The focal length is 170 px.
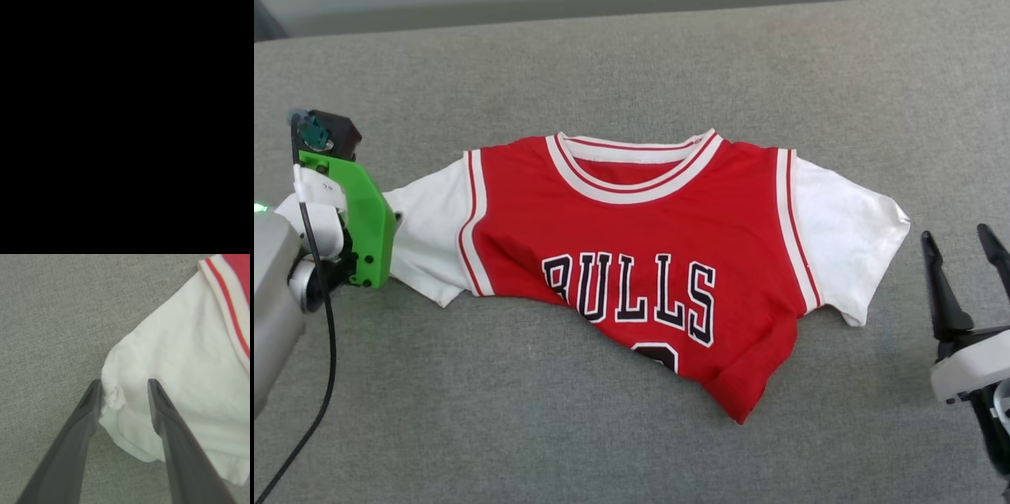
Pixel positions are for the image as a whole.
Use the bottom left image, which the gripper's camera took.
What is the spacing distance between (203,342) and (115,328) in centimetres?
6.2

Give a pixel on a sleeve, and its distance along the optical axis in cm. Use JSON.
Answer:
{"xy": [184, 392], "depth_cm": 11.5}

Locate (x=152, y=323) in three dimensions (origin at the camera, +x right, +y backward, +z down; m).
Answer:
(0.019, -0.118, -0.039)

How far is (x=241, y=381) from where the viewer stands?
114 mm

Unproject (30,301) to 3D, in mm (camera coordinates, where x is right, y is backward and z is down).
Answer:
(-73, -125, -61)

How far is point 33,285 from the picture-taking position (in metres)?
0.125

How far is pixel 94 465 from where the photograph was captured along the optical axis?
123 millimetres

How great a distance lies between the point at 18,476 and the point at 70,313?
131 millimetres

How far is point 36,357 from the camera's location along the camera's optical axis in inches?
4.88

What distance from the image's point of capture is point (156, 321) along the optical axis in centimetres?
11.8

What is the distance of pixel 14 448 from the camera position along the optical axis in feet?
0.413

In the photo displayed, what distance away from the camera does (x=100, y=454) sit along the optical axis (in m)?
0.122

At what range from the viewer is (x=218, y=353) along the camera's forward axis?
0.115m

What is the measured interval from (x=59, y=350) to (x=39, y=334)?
2.1 cm

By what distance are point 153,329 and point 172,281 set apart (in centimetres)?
3.6
